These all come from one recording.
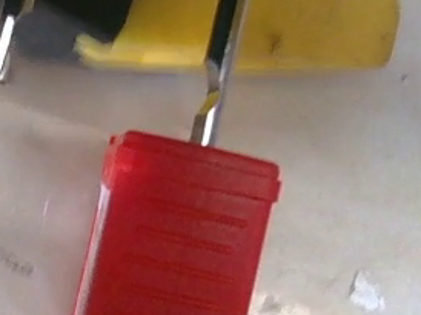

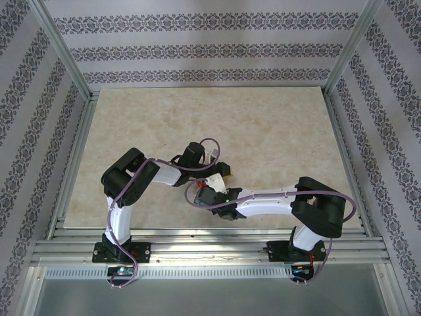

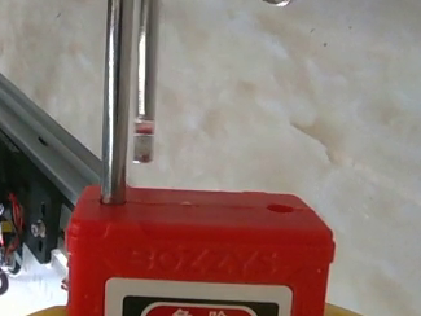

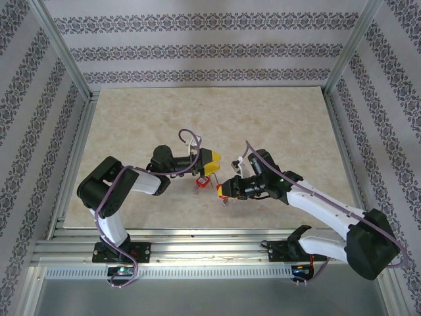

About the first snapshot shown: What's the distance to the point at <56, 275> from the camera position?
4.3 inches.
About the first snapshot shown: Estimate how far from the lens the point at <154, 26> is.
3.6 inches.
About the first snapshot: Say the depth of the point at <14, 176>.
4.3 inches.
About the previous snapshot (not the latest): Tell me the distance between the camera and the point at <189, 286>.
2.9 inches.
